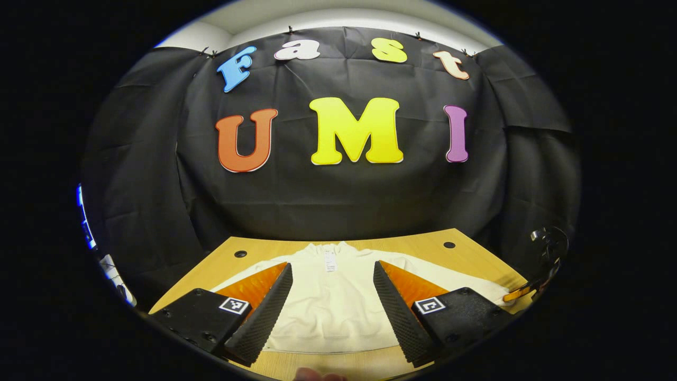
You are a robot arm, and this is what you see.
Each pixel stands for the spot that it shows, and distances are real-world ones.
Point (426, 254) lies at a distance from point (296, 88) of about 880 mm.
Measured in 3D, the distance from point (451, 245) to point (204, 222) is 1120 mm.
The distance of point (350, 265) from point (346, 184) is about 316 mm.
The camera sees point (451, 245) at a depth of 530 mm.
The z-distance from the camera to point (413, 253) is 535 mm.
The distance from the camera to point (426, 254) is 513 mm.
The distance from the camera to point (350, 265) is 495 mm.
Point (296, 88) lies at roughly 543 mm from the camera.
